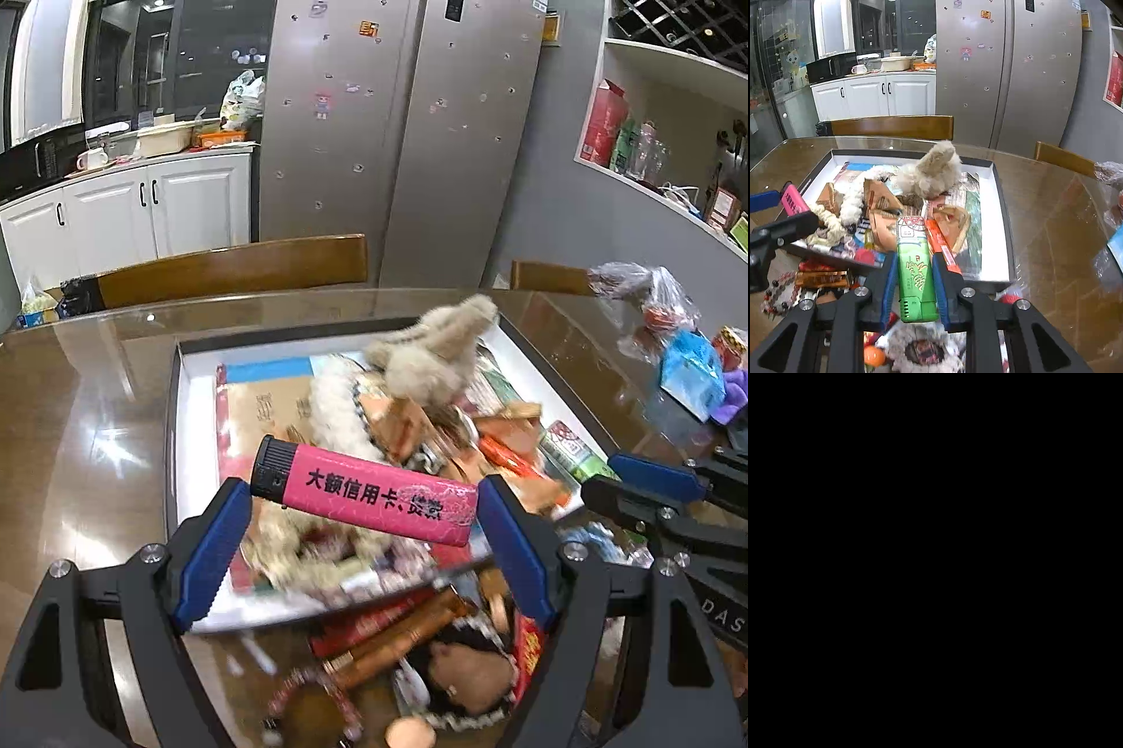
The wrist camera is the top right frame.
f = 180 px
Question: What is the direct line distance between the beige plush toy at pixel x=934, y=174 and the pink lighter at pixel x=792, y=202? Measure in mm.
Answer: 183 millimetres.

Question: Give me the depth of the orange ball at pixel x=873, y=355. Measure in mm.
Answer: 128 millimetres.

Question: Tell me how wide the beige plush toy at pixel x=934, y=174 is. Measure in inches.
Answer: 2.3 inches.

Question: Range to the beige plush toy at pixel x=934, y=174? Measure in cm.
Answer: 25.2 centimetres.

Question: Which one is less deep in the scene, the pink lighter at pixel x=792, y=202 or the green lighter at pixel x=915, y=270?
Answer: The green lighter.

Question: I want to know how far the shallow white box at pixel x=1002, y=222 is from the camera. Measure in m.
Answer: 0.224 metres.

